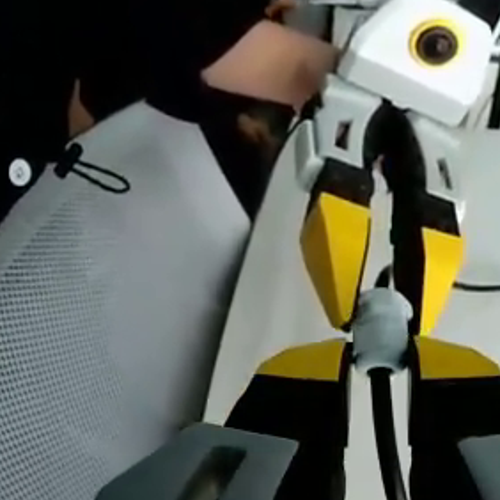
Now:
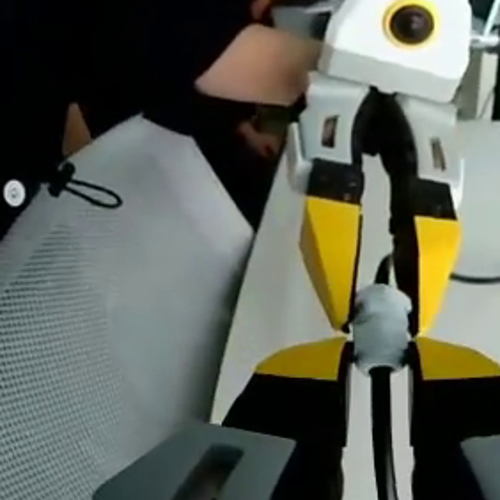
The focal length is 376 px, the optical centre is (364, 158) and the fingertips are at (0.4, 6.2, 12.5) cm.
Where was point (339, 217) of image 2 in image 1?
[350, 218]
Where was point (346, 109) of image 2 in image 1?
[360, 115]
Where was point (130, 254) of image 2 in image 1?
[131, 241]
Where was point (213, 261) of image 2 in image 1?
[211, 252]
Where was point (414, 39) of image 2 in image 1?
[436, 60]
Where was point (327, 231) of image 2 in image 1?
[338, 231]
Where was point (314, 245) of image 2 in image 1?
[324, 244]
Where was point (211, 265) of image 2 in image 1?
[209, 256]
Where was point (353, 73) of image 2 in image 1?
[371, 83]
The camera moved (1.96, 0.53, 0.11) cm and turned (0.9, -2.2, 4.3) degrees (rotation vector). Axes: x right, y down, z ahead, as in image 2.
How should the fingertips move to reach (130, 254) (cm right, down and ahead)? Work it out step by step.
Match in image 1: (131, 241)
Lens distortion: too large to triangulate
Depth: about 25.0 cm
Right of the camera: about -18.6 cm
Down from the camera: about 7.6 cm
Offset = (right, down, depth) - fingertips = (-18.6, 7.6, 25.0) - (0.4, 6.2, 12.5) = (-19.0, 1.4, 12.5) cm
Between the fingers? no
